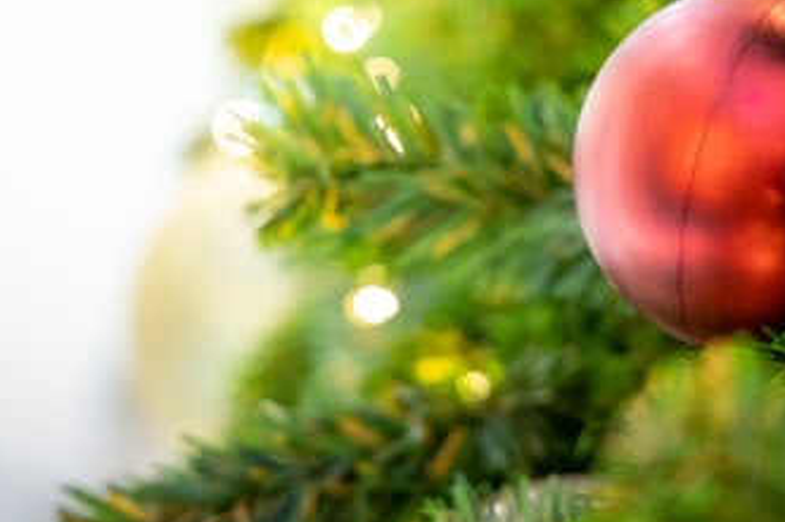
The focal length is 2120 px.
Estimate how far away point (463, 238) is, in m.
0.553
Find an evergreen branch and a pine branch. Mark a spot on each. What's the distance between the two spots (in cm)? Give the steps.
Evergreen branch: at (430, 186), depth ≈ 54.7 cm
Pine branch: at (297, 508), depth ≈ 53.4 cm
Difference across the image ≈ 8.8 cm
Depth difference = 54.7 − 53.4 = 1.3 cm
Total distance = √(difference across the image² + depth difference²) = √(8.8² + 1.3²) = 8.9 cm
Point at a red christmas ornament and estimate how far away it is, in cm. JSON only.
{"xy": [724, 150], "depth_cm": 43.3}
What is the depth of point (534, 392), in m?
0.583
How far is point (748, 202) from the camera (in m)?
0.433
